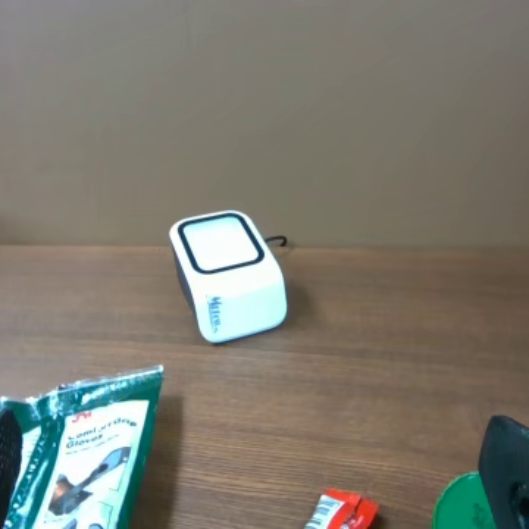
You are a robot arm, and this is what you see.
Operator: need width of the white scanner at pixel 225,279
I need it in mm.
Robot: 93 mm
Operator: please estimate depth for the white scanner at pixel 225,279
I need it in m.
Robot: 0.443 m
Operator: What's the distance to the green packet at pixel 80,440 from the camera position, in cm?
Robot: 32.1 cm
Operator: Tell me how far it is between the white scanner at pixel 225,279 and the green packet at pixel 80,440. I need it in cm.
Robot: 18.5 cm
